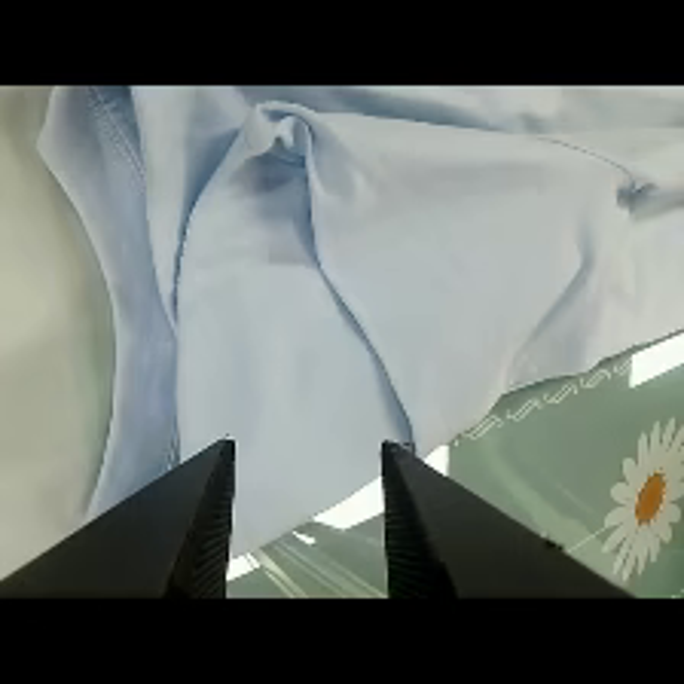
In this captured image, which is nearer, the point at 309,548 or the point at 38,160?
the point at 38,160

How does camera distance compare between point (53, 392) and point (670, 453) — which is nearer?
point (53, 392)

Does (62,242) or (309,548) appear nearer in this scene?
(62,242)

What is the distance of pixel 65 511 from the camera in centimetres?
24.9

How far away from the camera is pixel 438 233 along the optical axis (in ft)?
1.083

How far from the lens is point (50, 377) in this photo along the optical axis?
0.772 feet

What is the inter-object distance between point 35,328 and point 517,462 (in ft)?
0.908

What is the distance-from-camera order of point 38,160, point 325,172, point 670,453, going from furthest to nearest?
point 670,453
point 325,172
point 38,160

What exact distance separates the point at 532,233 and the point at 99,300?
0.746ft

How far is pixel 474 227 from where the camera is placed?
34.4 cm

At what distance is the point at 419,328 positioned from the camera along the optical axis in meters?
0.336

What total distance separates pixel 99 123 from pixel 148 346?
0.244ft

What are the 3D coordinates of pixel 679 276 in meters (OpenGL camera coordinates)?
(0.232, 0.050, -0.472)

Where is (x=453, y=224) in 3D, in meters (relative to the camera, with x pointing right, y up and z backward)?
(0.061, 0.059, -0.334)

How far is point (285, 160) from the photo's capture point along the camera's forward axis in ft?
0.891

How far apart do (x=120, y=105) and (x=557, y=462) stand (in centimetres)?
32.1

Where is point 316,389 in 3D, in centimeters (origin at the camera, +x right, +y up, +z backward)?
(-0.1, -1.5, -30.6)

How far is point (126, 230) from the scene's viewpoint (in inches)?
9.46

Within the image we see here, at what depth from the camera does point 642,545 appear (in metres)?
0.529

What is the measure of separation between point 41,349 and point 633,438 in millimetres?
396

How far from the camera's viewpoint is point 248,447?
0.953 ft

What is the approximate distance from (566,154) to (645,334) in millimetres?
152

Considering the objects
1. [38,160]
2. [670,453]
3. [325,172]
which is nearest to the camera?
[38,160]
